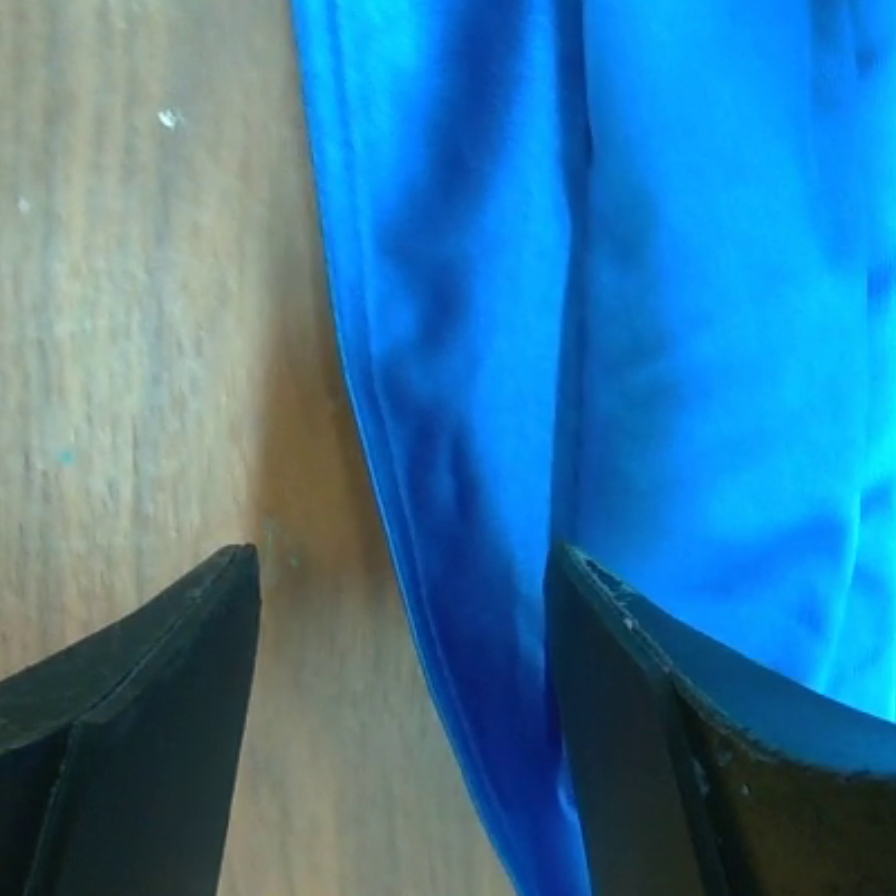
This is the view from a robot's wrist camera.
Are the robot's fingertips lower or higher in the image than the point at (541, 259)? lower
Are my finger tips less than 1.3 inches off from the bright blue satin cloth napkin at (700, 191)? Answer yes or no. no
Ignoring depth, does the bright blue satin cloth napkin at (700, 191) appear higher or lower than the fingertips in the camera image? higher
